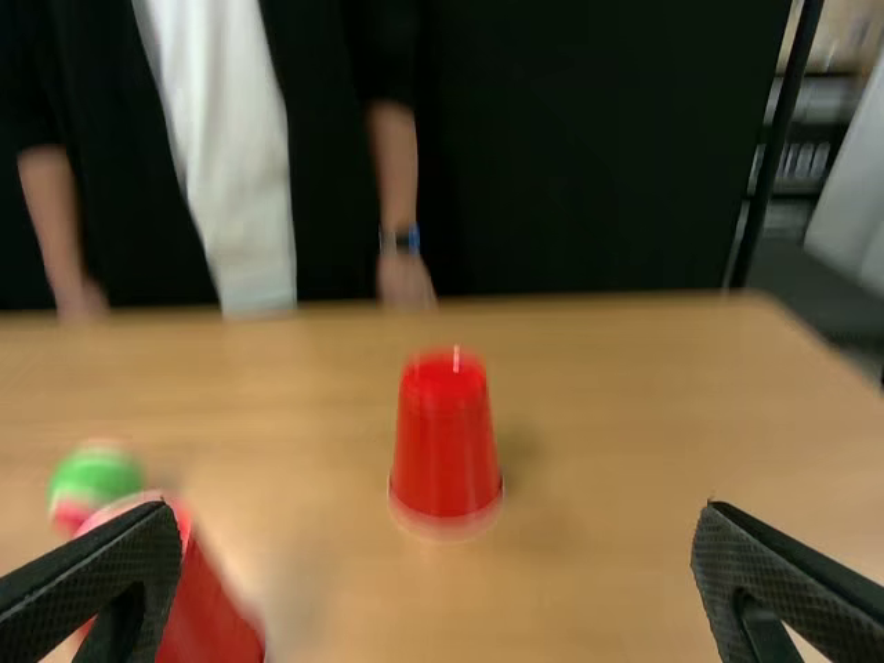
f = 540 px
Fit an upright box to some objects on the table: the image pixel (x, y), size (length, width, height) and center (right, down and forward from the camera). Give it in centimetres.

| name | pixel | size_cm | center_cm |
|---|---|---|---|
| red plastic cup | [445, 475] | [7.4, 6.9, 11.4] | [0.3, 8.9, 40.5] |

